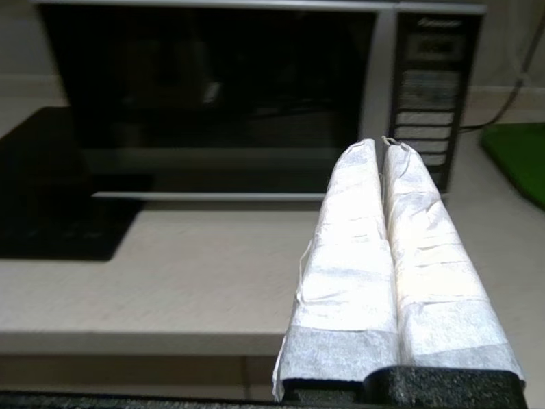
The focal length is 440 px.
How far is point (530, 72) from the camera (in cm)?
91.9
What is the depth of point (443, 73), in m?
0.51
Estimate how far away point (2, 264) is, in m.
0.53
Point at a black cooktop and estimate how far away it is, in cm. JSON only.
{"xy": [13, 208], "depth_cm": 61.0}
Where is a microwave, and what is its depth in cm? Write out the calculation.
Position in the image: (241, 63)
Edges: (59, 77), (469, 77)
Size in pixels = 469 - 59 = 410 px
Real size ≈ 47.3 cm
Depth = focal length × real size / size in pixels = 440 × 47.3 / 410 = 50.8 cm
